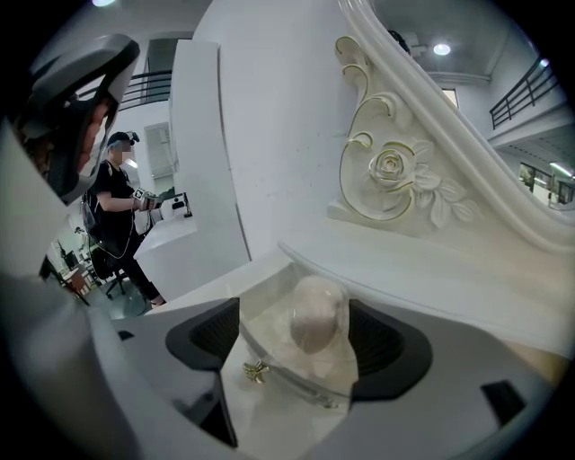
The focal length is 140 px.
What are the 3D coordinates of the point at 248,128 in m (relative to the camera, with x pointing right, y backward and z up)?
(-0.157, -0.430, 0.392)

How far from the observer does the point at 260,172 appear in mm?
468

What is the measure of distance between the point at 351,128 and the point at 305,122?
0.15 meters

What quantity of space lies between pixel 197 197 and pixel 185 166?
0.16 meters

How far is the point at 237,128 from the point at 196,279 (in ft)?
2.70

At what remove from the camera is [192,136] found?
1.632 ft

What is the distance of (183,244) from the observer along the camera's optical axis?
60.4 cm

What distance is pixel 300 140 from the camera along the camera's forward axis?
293 mm

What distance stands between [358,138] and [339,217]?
0.14 metres

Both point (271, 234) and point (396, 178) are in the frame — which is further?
point (271, 234)

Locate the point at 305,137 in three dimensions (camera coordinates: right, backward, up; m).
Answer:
(0.035, -0.281, 0.223)

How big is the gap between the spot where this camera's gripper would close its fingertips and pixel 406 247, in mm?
174

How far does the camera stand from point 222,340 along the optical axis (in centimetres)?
6.3

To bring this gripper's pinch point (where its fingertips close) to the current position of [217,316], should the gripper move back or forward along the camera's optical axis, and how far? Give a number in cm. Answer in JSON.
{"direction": "back", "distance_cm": 4.3}

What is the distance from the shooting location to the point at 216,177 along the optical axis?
641 mm

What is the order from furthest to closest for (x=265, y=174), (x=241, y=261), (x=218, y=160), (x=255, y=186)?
(x=241, y=261)
(x=218, y=160)
(x=255, y=186)
(x=265, y=174)

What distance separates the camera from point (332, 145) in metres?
0.24

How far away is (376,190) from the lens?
0.17 meters

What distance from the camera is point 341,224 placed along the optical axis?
23.7cm

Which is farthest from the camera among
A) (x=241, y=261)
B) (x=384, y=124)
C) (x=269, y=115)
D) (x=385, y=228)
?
(x=241, y=261)

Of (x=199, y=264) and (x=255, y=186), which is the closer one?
(x=255, y=186)

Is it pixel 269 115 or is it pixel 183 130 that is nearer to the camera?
pixel 269 115

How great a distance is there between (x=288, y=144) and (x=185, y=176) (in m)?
0.55

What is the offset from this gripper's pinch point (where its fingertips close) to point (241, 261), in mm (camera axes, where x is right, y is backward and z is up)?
(-318, -763, -143)

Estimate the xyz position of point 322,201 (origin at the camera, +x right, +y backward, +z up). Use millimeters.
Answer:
(76, -314, 74)

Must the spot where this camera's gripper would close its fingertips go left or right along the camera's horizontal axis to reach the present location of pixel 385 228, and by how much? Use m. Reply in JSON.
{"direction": "right", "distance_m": 0.157}

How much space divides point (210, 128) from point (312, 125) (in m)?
0.61
